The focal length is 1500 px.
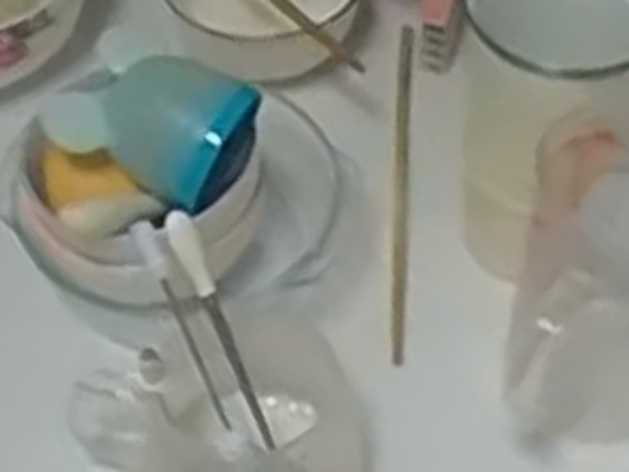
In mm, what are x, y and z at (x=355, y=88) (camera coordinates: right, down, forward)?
(23, -82, 833)

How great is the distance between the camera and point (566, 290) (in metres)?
0.61

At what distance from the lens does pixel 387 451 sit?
0.70 m

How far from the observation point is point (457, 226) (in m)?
0.75

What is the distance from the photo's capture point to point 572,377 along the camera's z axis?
2.314 ft

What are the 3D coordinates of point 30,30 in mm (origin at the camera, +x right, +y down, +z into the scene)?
(-151, -109, 793)

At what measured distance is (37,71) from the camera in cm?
81.3

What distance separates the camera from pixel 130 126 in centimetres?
67.0

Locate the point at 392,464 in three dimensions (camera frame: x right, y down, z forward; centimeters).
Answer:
(3.6, 10.5, 70.0)

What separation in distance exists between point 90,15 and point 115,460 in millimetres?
250

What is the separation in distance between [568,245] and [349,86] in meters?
0.24

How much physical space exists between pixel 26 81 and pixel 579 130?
12.65 inches

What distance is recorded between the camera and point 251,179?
2.333 ft

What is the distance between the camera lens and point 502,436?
70.3 cm

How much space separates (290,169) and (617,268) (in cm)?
25.6

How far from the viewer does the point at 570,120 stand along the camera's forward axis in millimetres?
648
